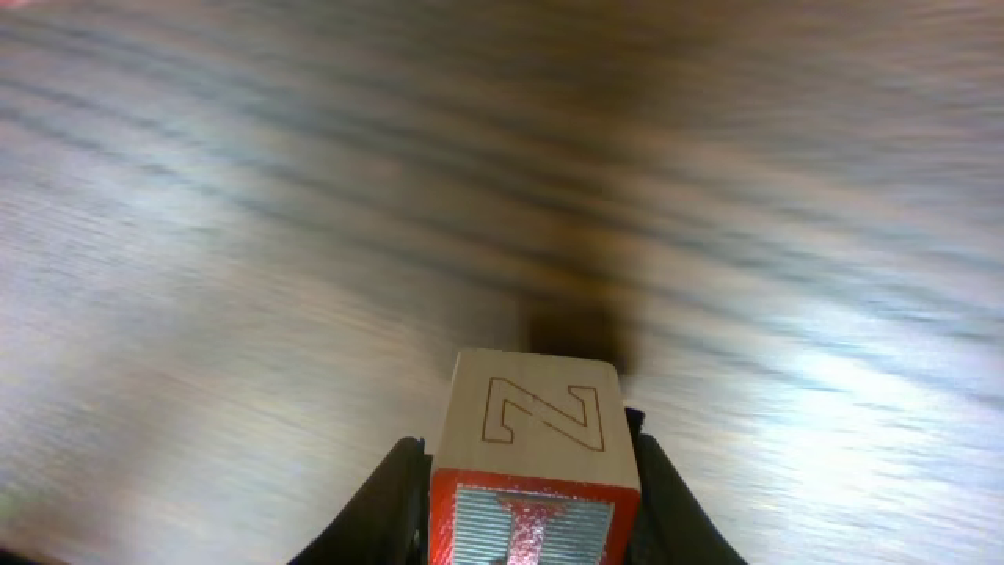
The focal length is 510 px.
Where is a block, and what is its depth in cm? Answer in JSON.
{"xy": [535, 492], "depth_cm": 7.3}
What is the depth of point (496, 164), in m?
0.085
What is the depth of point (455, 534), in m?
0.078
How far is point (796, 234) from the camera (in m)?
0.077
